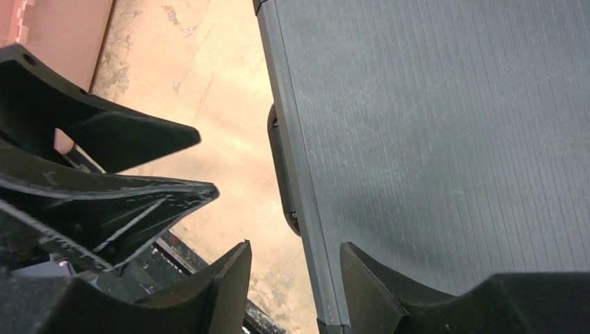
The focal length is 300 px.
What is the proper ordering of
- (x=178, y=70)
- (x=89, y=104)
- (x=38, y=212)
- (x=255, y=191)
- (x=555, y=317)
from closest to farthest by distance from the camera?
(x=555, y=317), (x=38, y=212), (x=89, y=104), (x=255, y=191), (x=178, y=70)

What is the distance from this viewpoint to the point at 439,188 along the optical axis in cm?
17.0

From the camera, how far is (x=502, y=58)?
15.4cm

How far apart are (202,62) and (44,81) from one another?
0.216 meters

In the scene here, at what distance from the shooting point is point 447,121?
16.6 centimetres

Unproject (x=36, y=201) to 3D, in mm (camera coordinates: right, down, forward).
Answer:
(-126, 15, 142)

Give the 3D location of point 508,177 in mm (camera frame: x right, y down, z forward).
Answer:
(108, 3, 155)

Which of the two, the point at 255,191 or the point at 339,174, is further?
the point at 255,191

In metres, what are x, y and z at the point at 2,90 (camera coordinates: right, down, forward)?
(-0.162, -0.043, 0.162)

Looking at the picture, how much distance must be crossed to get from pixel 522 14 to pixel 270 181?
254 mm

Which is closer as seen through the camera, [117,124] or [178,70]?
[117,124]

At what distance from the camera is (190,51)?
38.2 cm

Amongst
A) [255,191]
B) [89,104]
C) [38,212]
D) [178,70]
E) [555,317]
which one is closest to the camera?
[555,317]

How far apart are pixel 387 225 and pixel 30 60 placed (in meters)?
0.234

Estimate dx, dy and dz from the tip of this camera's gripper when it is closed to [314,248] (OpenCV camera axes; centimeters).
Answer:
(1.2, 1.7, 6.0)

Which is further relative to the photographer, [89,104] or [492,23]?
[89,104]

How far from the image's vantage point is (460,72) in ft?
0.533

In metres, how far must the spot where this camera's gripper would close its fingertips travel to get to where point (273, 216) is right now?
0.196

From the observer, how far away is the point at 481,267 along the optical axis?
0.162 metres

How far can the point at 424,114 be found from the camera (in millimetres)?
171

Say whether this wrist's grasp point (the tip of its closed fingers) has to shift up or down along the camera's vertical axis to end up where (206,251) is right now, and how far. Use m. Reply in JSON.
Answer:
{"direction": "down", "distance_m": 0.067}

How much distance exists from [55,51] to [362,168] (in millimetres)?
450

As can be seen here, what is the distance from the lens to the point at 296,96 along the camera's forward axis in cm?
20.5

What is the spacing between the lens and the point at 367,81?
18.4cm

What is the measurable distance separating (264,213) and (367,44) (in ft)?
0.721

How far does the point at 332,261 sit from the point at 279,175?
0.438 feet

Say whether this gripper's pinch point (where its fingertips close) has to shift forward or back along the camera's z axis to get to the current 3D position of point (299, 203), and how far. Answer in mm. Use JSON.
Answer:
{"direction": "forward", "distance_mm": 66}
